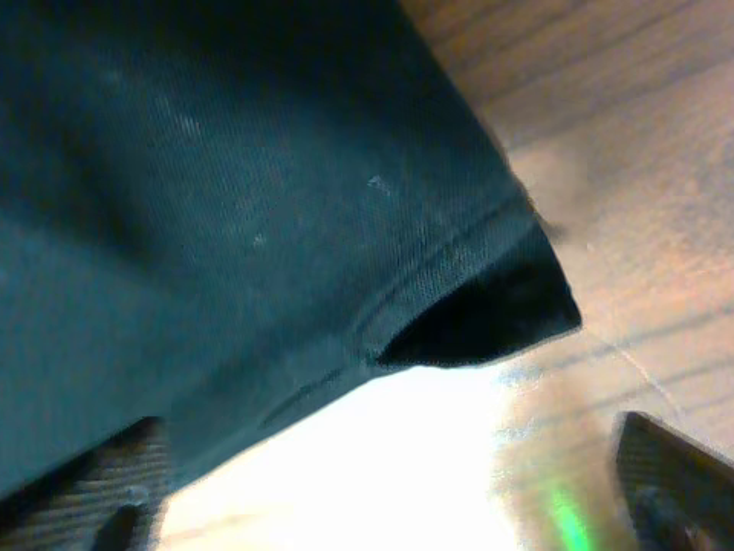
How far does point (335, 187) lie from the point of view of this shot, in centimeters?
Approximately 10.8 centimeters
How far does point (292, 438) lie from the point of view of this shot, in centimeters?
Approximately 15.2 centimeters
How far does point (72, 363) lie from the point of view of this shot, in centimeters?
Approximately 13.0 centimeters
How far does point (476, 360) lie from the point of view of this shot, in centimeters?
Approximately 12.8 centimeters
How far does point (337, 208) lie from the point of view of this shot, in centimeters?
Approximately 11.1 centimeters
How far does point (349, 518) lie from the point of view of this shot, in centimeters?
Approximately 17.4 centimeters
